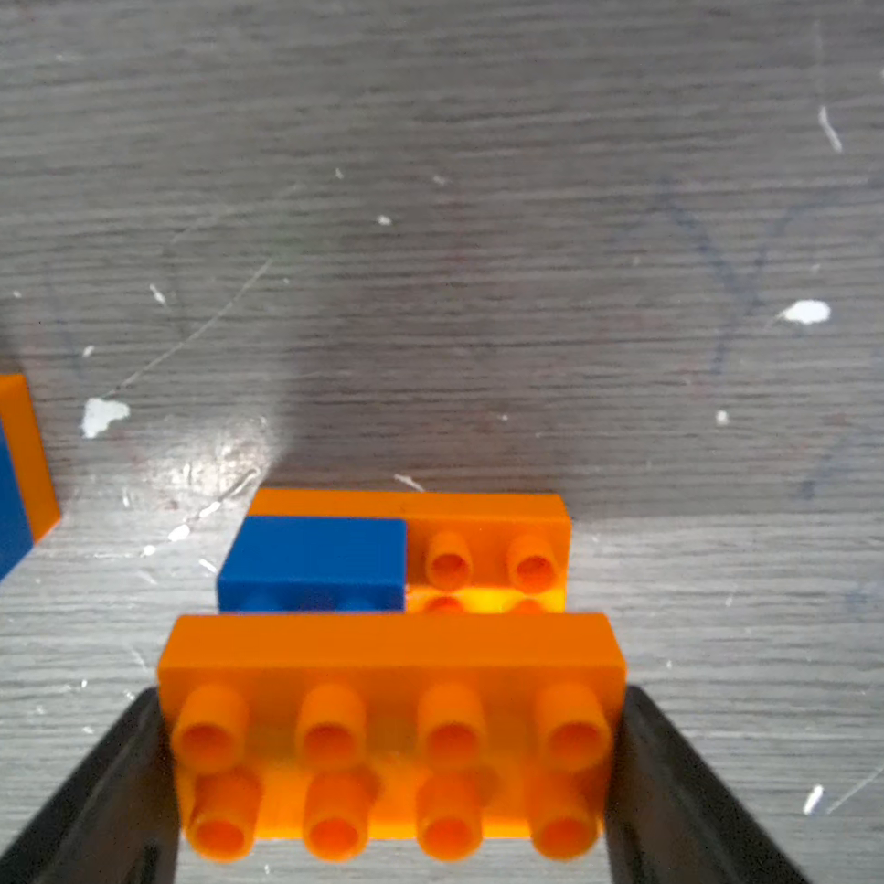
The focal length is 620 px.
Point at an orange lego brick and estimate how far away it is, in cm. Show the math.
Position in the image: (353, 729)
Edge pixels: (170, 737), (615, 735)
Size in pixels = sqrt((615 - 170)^2 + (737 - 735)^2) = 445 px
Physical size: about 5.7 cm
Depth = focal length * physical size / size in pixels = 620 * 5.7 / 445 = 7.9 cm
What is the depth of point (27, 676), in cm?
14.3
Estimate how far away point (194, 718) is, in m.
0.077
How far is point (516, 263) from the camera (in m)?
0.109
